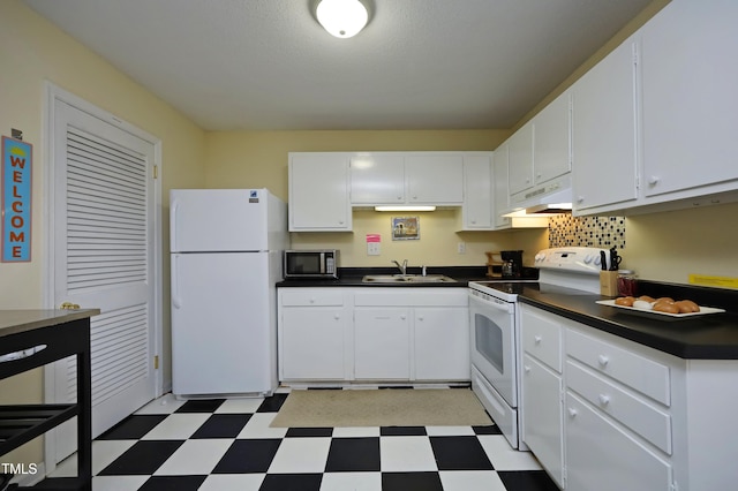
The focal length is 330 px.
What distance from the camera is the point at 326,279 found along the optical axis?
3.01 meters

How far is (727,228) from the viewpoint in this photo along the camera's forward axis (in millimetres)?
1342

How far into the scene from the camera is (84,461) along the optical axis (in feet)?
4.25

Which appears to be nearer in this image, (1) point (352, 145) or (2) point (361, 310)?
(2) point (361, 310)

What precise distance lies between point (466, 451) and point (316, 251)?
189cm

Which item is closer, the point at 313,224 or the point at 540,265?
the point at 540,265

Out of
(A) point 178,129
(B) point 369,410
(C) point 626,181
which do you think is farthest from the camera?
(A) point 178,129

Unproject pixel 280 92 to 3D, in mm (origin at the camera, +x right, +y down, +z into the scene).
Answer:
(-681, -1179, 2531)

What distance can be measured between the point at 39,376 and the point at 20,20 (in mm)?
1750

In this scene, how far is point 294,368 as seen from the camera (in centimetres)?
273

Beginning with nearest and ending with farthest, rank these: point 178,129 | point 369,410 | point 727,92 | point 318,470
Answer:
point 727,92 → point 318,470 → point 369,410 → point 178,129

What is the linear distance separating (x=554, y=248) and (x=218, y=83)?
278 cm

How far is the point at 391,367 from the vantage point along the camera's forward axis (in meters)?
2.72

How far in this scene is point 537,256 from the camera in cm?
247

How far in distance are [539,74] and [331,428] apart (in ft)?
9.13

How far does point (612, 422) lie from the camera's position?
113 centimetres

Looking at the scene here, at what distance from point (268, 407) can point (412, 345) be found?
1199 mm

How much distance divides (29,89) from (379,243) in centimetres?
261

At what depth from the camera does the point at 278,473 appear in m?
1.69

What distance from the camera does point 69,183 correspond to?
186 cm

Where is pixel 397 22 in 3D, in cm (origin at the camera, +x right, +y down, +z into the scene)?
(15, -120, 176)

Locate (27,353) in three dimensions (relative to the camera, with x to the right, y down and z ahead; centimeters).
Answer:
(-115, 36, 111)

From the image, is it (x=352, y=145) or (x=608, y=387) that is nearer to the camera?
(x=608, y=387)
